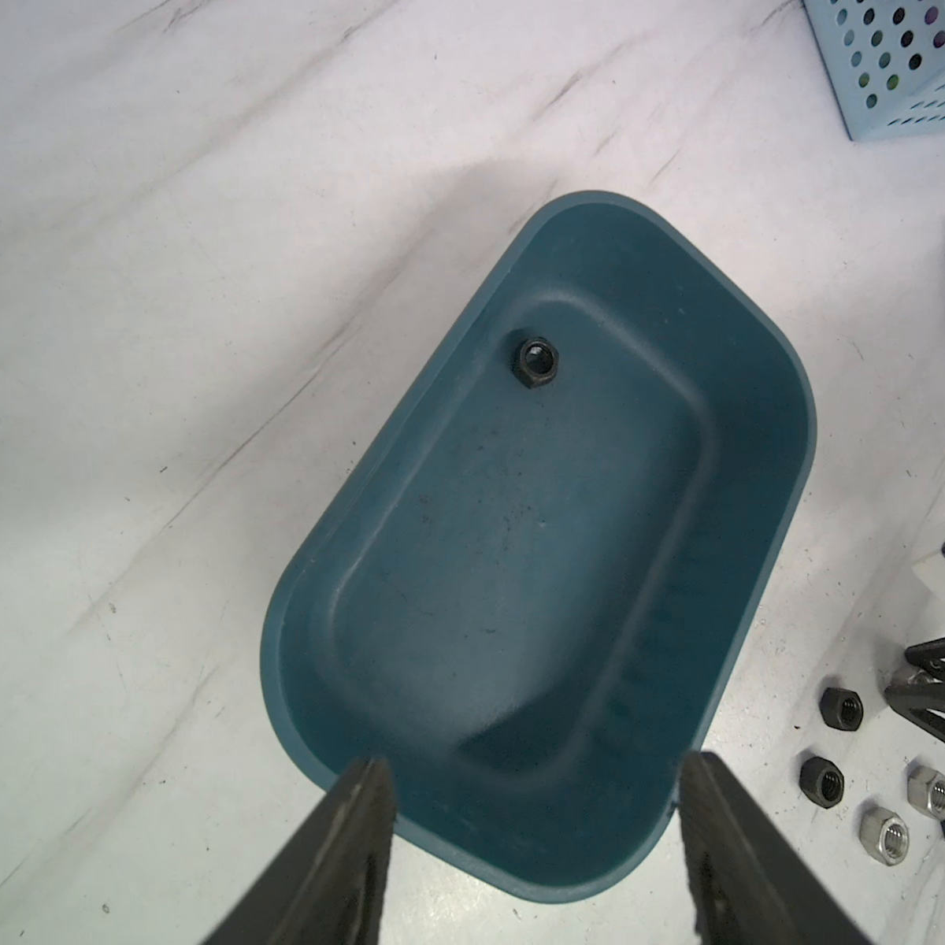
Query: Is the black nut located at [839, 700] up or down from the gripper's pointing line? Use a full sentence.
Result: For pointing at the black nut located at [839, 700], the required vertical shift in the gripper frame is down.
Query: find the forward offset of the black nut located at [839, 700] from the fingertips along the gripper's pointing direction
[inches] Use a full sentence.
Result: In the pointing direction, the distance still to close between the jaws and the black nut located at [839, 700] is 6.1 inches.
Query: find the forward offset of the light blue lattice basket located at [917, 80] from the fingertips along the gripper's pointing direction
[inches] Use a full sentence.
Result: In the pointing direction, the distance still to close between the jaws and the light blue lattice basket located at [917, 80] is 13.5 inches.
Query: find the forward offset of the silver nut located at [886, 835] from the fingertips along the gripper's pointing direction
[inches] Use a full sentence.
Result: In the pointing direction, the distance still to close between the jaws and the silver nut located at [886, 835] is 4.8 inches.
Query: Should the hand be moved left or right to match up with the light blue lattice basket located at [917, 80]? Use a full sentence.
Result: Horizontally, the light blue lattice basket located at [917, 80] is offset from the gripper to the right.
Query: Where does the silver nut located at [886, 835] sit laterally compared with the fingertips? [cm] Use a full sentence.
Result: To be in line with the silver nut located at [886, 835], the fingertips should slide 21.0 centimetres to the right.
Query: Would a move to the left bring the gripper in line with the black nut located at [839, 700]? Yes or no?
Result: No
